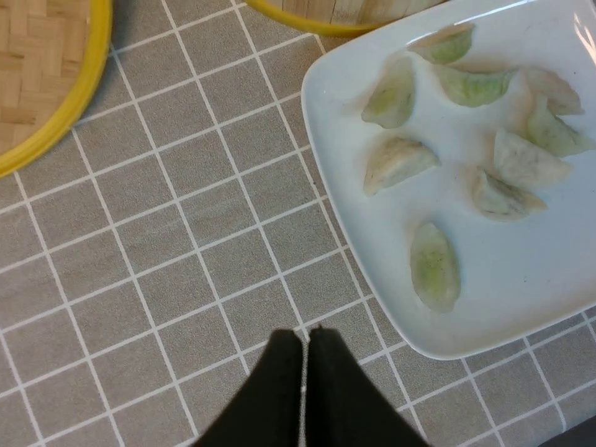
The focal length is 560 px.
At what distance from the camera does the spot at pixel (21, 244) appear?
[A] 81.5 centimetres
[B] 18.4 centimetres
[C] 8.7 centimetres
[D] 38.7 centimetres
[D]
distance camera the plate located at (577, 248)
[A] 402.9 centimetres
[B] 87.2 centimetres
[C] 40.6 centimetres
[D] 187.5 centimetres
[C]
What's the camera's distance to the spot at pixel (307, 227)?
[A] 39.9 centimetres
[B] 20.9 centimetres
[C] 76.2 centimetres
[A]
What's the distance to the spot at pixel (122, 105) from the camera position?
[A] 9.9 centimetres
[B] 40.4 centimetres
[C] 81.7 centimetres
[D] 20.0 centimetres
[B]
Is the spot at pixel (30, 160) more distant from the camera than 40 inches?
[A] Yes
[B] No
[B]
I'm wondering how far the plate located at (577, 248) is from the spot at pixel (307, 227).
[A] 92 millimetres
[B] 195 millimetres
[B]
